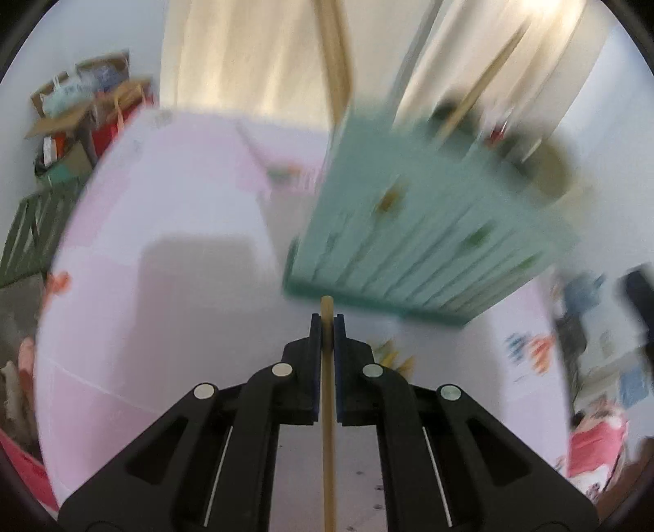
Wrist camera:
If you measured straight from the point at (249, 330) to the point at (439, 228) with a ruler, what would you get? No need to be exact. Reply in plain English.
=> About 0.14 metres, straight-line.
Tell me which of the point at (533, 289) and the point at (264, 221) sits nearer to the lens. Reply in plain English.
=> Looks like the point at (264, 221).
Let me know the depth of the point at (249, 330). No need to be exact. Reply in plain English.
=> Close to 0.17 metres.
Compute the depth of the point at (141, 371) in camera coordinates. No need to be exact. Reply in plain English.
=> Approximately 0.12 metres.
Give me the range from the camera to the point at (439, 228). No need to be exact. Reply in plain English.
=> Roughly 0.14 metres.
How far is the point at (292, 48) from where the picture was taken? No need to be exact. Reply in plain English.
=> I'd estimate 0.88 metres.
